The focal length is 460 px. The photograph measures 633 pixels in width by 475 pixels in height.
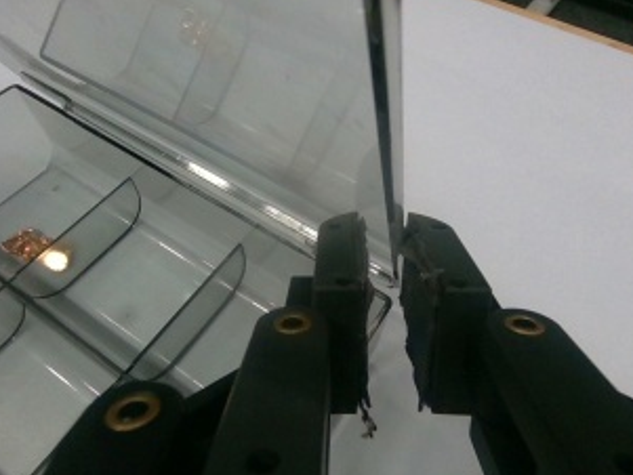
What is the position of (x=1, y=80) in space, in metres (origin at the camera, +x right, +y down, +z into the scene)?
(-0.180, -0.090, 0.266)

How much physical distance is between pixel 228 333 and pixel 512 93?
0.212m

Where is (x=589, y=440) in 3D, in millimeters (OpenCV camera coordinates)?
(30, 23, 49)

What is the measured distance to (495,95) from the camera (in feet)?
0.864

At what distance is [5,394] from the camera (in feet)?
0.544

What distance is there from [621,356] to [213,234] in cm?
17.2

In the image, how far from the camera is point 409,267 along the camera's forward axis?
0.307 ft

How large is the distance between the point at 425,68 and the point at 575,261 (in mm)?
146

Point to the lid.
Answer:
(238, 85)

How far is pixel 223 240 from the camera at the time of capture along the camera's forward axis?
0.187m

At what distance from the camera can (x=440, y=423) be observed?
0.162 meters

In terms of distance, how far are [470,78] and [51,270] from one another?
0.244 metres

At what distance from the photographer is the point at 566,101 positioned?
262 millimetres

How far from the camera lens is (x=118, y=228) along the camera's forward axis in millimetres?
202

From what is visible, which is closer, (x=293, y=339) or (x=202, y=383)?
(x=293, y=339)

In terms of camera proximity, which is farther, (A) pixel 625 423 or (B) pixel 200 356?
(B) pixel 200 356

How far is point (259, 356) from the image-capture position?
0.213 ft

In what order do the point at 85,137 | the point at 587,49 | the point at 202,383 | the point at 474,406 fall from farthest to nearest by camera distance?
the point at 587,49, the point at 85,137, the point at 202,383, the point at 474,406
